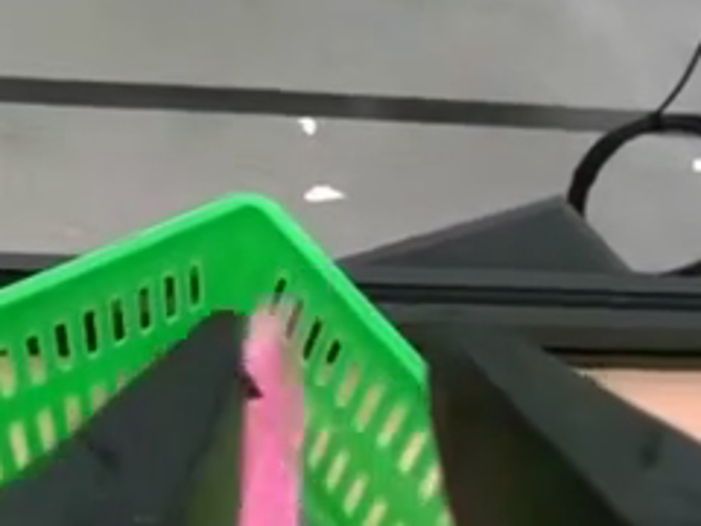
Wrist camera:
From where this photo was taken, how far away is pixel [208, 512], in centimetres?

7.8 cm

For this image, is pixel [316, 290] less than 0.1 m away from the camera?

no

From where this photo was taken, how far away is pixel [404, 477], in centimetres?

21.6 cm

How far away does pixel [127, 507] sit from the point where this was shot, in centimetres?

6.3 cm

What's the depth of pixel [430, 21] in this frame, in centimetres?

191.7 cm

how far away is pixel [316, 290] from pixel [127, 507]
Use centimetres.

15.7 cm

